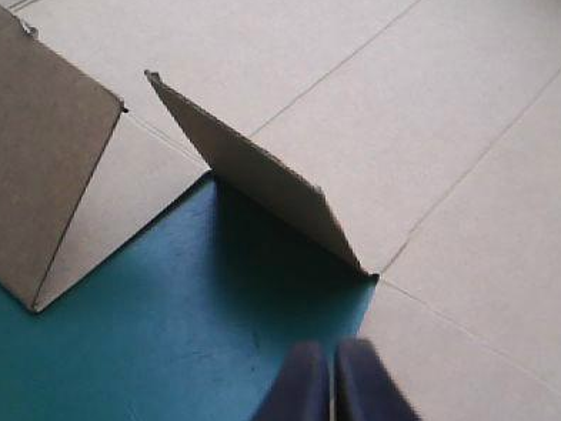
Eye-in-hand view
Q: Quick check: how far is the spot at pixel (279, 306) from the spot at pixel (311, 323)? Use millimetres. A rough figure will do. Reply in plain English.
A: They're about 17 millimetres apart.
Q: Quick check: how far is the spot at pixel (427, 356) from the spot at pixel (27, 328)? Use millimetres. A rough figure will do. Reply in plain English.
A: They're about 167 millimetres apart.
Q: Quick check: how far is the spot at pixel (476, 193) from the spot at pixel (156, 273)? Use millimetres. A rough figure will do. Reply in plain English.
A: They're about 156 millimetres apart.
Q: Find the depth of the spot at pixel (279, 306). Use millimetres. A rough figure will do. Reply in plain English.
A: Around 306 millimetres.
